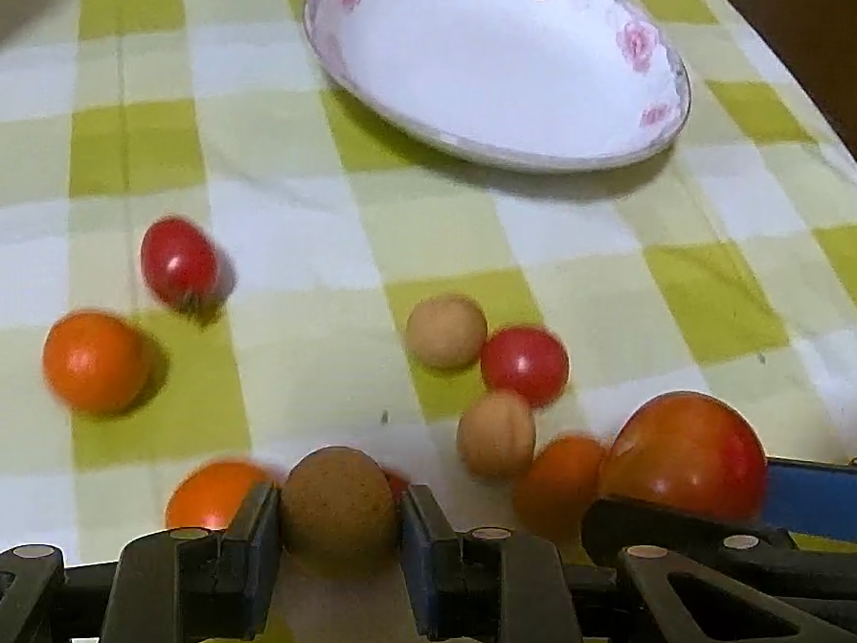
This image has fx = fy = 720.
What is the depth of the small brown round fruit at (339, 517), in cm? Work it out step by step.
Actual size ≈ 2.8 cm
Edges: (331, 577), (349, 447)
Apparent size = √((349 − 331)² + (577 − 447)²) = 131 px
Depth = focal length × actual size / apparent size = 720 × 2.8 / 131 = 15.4 cm
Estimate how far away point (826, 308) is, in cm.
27.7
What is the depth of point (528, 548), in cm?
10.3
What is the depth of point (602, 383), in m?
0.246
